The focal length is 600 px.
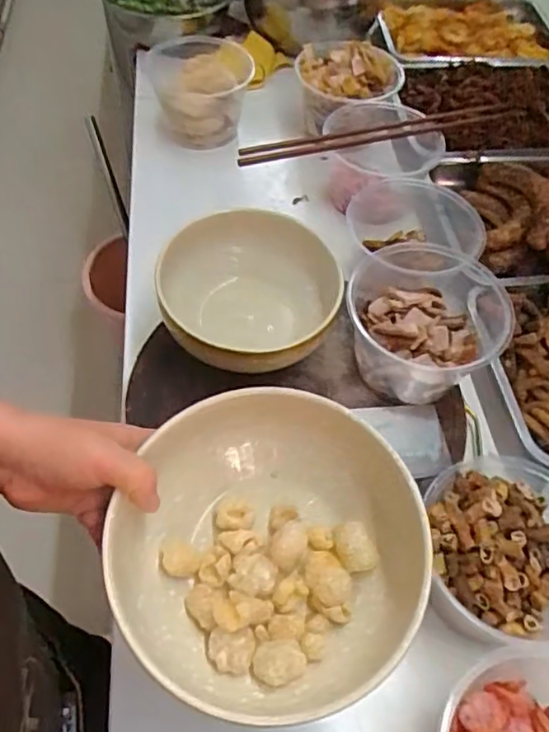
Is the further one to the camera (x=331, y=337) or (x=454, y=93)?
(x=454, y=93)

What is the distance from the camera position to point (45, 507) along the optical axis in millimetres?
400

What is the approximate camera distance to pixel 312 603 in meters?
0.42

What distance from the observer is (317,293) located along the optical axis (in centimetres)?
72.0

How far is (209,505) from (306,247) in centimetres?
35.9

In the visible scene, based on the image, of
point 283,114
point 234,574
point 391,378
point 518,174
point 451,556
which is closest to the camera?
point 234,574

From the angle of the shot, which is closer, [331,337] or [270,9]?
[331,337]

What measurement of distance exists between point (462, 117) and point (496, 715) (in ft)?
2.59

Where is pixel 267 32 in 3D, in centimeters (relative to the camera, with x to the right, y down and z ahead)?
(-1.4, -65.3, 116.5)

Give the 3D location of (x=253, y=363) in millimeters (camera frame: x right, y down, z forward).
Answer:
(-21, -3, 613)

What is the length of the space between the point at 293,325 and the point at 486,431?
0.26 meters

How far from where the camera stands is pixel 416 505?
396mm

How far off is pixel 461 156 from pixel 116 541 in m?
0.81

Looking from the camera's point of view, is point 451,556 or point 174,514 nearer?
point 174,514

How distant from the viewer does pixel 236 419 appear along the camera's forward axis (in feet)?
1.43

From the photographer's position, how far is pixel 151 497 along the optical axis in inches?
15.33

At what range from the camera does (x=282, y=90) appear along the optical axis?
0.97 m

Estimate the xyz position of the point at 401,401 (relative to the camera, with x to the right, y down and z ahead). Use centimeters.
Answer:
(14.1, 4.0, 66.9)

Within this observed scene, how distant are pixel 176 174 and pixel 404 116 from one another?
39.4 cm

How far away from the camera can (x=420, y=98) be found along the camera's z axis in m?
1.04

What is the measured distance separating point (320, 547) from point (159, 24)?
3.379 ft

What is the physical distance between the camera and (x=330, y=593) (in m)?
0.40

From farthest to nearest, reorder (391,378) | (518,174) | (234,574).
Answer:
(518,174) > (391,378) > (234,574)
